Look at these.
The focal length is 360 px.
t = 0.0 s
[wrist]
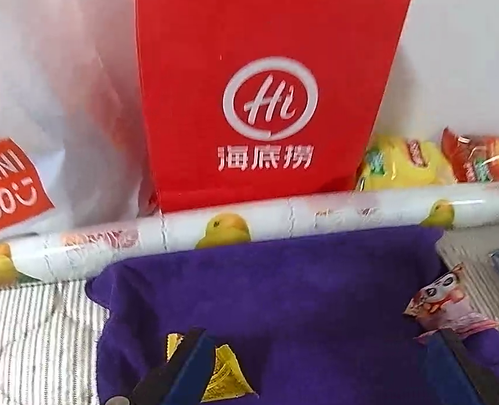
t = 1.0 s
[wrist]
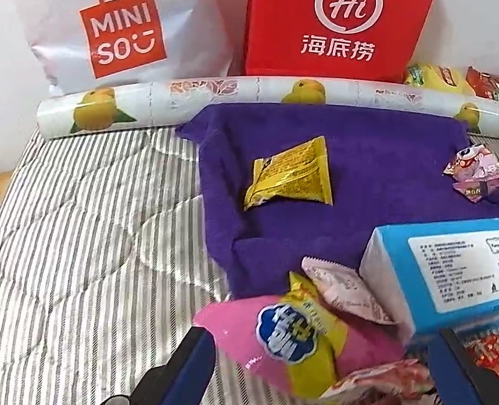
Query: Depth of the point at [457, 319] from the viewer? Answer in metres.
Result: 0.205m
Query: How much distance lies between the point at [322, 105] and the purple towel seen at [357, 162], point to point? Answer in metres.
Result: 0.083m
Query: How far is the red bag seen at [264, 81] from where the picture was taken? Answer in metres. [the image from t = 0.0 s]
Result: 0.296m
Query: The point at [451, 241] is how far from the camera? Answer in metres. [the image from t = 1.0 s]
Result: 0.247m
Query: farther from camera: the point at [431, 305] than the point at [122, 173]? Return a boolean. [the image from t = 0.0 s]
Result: false
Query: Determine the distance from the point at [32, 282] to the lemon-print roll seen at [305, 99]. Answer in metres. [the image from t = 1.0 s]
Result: 0.349m
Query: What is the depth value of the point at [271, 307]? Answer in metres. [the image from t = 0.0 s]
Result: 0.328m
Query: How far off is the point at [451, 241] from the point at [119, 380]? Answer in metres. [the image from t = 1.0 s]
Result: 0.275m
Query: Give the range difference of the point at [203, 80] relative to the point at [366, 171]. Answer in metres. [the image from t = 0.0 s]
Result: -0.131m
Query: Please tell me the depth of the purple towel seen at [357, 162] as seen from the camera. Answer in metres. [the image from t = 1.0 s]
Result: 0.394m
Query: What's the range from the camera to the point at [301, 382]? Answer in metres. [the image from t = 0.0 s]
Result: 0.272m
